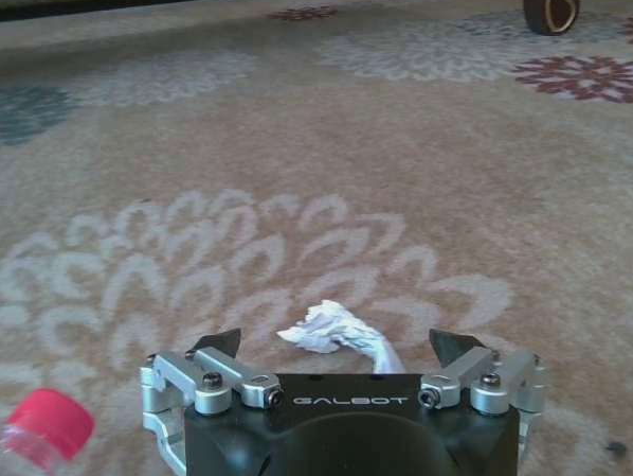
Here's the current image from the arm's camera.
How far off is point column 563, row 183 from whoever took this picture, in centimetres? roughly 35.7 centimeters
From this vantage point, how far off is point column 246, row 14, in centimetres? roughly 118.2 centimeters
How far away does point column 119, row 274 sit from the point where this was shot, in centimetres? roughly 30.1 centimeters
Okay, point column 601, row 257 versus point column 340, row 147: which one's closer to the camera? point column 601, row 257
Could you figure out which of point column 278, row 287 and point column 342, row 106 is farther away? point column 342, row 106
